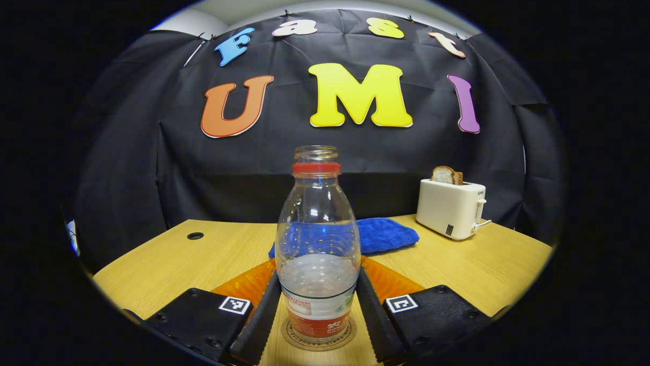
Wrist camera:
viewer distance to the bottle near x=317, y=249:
8.9 centimetres.
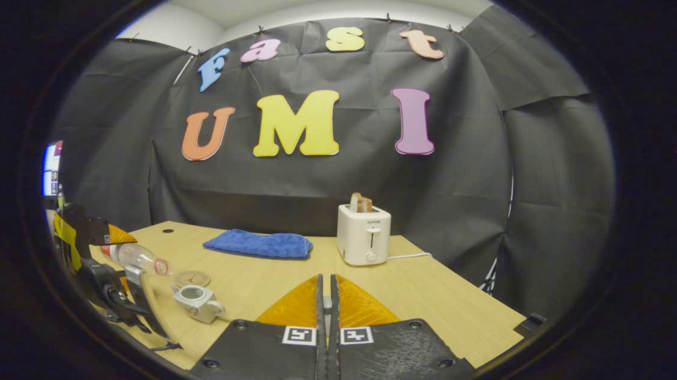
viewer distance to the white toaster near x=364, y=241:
47.8 centimetres.
